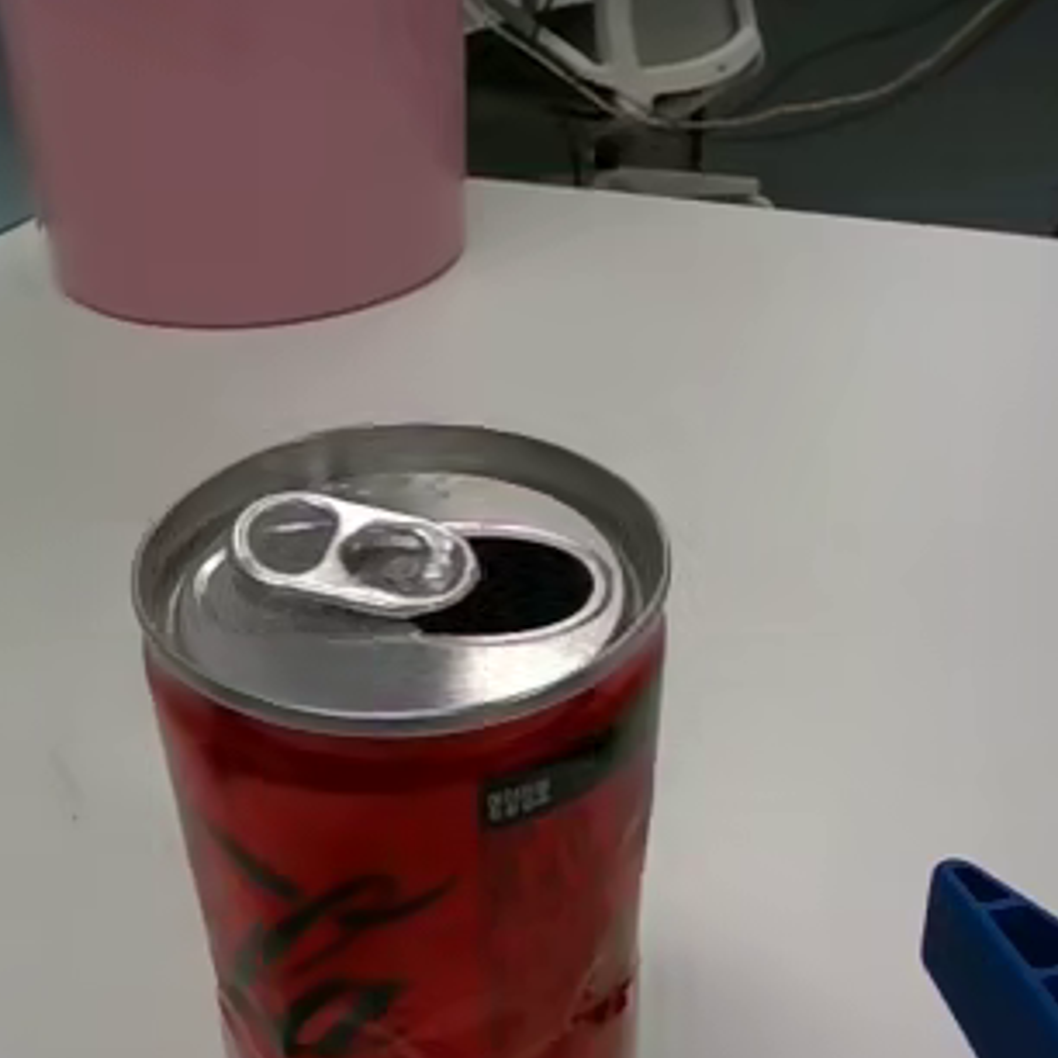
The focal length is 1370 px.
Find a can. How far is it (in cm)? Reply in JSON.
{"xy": [409, 748], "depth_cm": 11.3}
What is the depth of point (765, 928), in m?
0.219
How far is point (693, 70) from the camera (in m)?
2.360
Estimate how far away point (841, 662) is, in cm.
27.7
